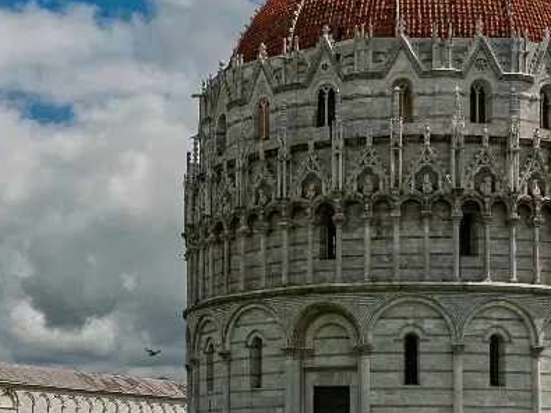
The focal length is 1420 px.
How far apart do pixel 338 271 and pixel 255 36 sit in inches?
535

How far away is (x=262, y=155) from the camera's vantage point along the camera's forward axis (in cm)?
5944

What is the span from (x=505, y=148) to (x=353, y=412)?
12.2 metres

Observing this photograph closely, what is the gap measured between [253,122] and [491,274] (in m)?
12.5

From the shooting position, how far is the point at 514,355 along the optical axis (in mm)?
56132

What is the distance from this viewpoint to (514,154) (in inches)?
2222

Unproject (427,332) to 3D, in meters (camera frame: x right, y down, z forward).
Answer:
(5.97, 4.96, 55.78)

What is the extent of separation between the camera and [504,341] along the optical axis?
56.1 m

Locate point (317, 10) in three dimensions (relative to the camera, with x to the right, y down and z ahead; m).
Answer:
(1.82, -8.50, 61.81)

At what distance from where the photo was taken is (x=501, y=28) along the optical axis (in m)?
59.7

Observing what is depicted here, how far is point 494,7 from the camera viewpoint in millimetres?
60324

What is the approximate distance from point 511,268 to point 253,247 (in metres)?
10.9

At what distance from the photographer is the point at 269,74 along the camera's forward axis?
60.5 metres

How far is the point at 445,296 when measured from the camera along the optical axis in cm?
5578

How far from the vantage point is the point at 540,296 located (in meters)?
56.4

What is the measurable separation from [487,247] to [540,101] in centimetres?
704

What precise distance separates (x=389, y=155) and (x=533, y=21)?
9.63 metres

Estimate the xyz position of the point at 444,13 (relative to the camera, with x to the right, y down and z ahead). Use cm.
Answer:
(708, -809, 5974)
